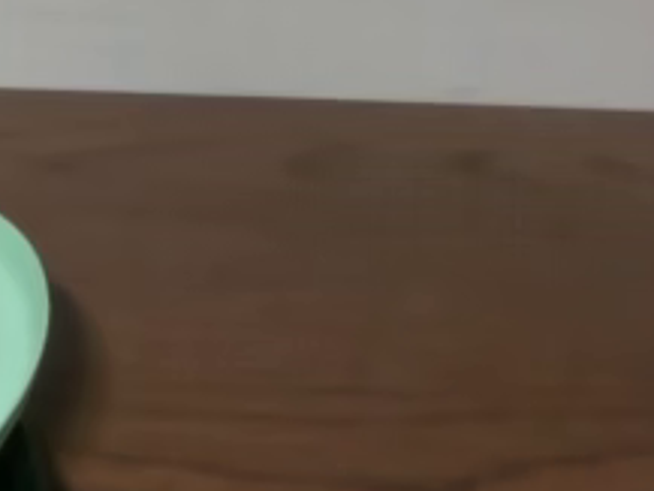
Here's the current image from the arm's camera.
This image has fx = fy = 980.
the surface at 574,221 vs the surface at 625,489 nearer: The surface at 625,489
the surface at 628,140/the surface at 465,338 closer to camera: The surface at 465,338
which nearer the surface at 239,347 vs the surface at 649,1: The surface at 239,347
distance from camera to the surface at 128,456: 335 millimeters
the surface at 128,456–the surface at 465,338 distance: 148 millimeters
